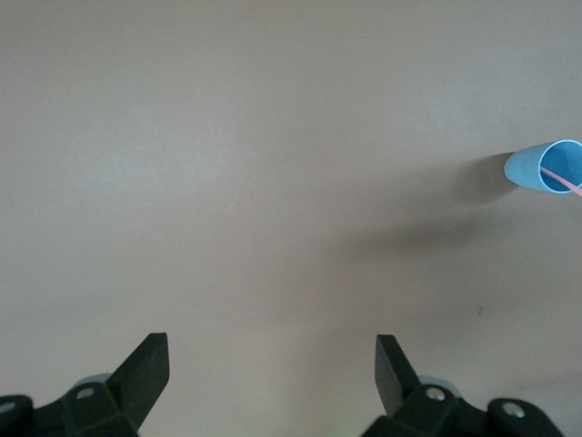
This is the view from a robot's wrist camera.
point 297,352 vs the cup @ 532,168 farther	point 297,352
estimated depth of point 44,387 (cm)	64.8
direct distance point 253,92–the cup @ 532,168 (cm)	44.5
estimated 3D distance, point 44,387 to point 184,423 (cm)	26.6
camera-to-point 214,15 distance (cm)	56.0
point 506,92 camera range (cm)	58.6
